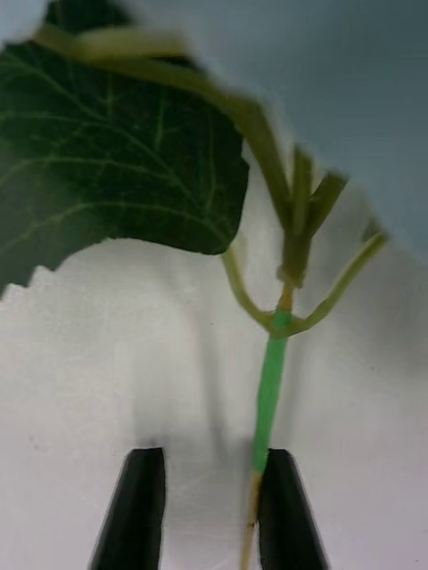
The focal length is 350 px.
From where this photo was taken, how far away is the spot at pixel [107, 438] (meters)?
0.107 m

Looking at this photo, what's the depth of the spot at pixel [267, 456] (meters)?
0.104 m

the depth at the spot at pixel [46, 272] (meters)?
0.092 m

